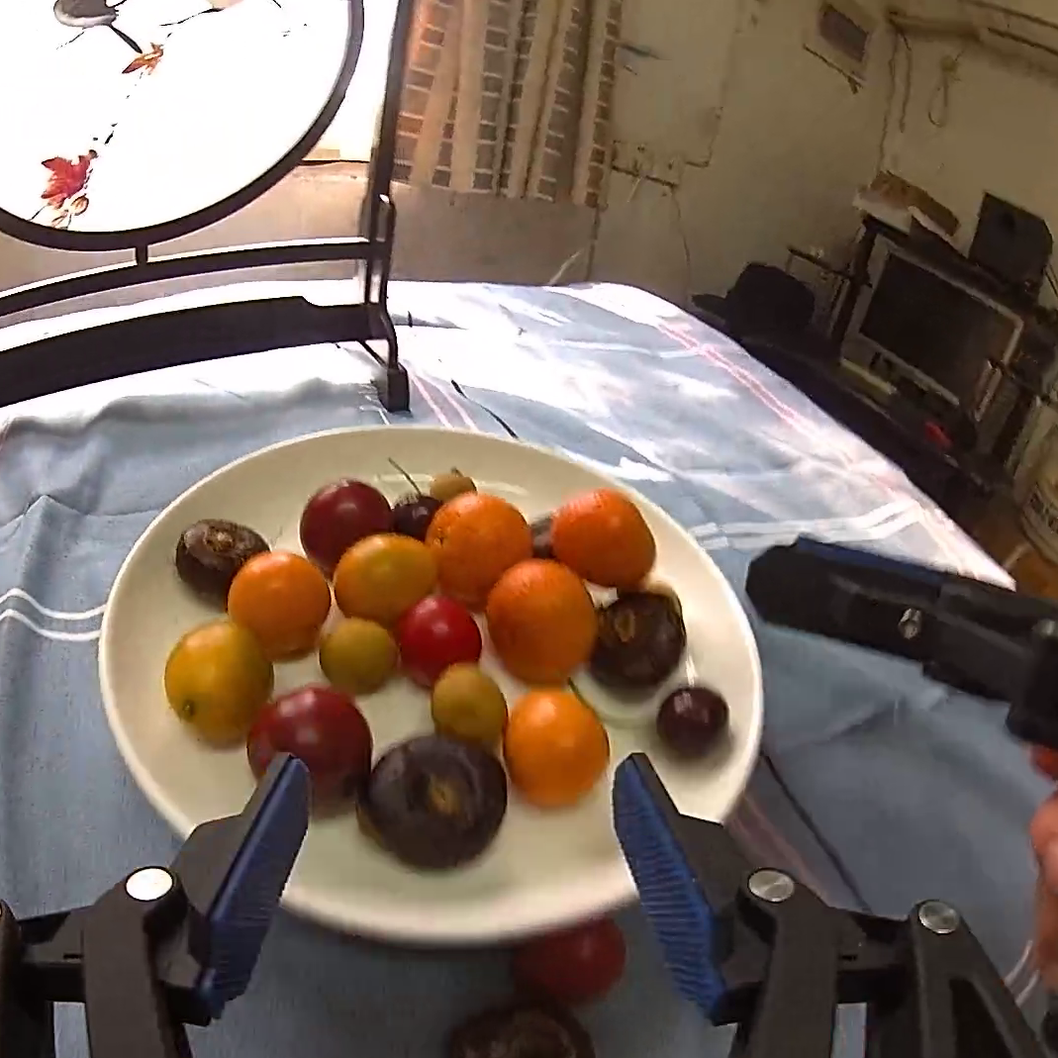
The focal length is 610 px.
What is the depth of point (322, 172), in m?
0.858
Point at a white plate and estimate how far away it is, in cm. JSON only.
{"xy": [149, 598], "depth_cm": 21.9}
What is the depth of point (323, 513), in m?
0.248
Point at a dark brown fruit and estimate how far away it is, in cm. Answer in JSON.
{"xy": [521, 1053], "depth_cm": 12.8}
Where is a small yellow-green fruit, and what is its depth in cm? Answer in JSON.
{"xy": [469, 702], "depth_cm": 19.8}
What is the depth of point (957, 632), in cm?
8.9
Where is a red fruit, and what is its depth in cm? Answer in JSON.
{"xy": [570, 959], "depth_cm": 14.5}
